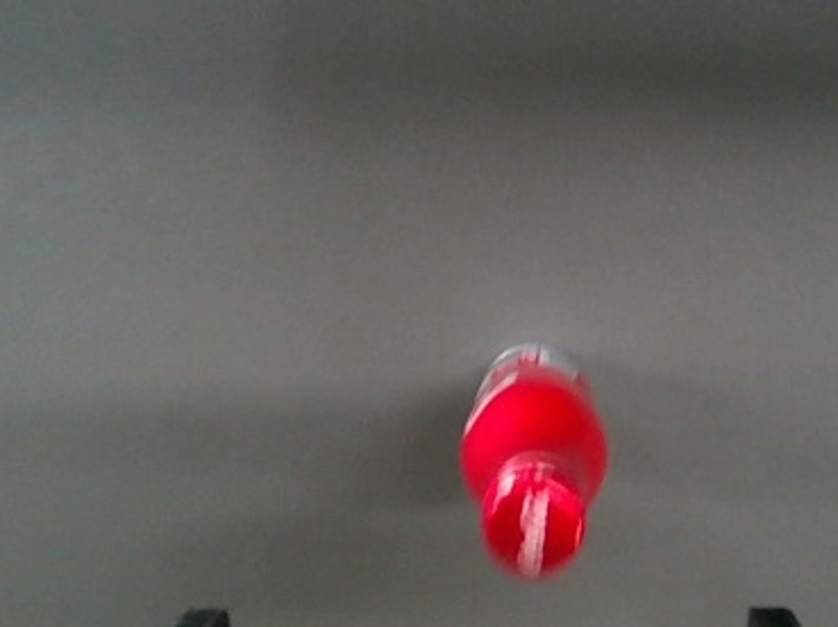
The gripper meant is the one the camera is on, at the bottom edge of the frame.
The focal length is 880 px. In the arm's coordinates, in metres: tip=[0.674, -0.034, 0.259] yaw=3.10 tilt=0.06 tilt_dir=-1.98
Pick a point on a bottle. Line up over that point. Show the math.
Bottle: pixel (530, 450)
Where the gripper would land: (496, 485)
Gap right in the image ≈ 0.011 m
Gap up in the image ≈ 0.006 m
Image right, in the arm's axes = (cos(yaw), sin(yaw)) = (cos(3.10), sin(3.10)) = (-0.999, 0.042)
Image up, in the arm's axes = (-sin(yaw), cos(yaw)) = (-0.042, -0.999)
Move = gap right × image right + gap up × image up = 0.011 × (-0.999, 0.042) + 0.006 × (-0.042, -0.999) = (-0.011, -0.006) m
New position = tip + move = (0.674, -0.034) + (-0.011, -0.006) = (0.663, -0.040) m
Distance to move = √((-0.011)² + (-0.006)²) = 0.013 m
Lined up already (within 0.02 m)? 0.013 < 0.02, so yes
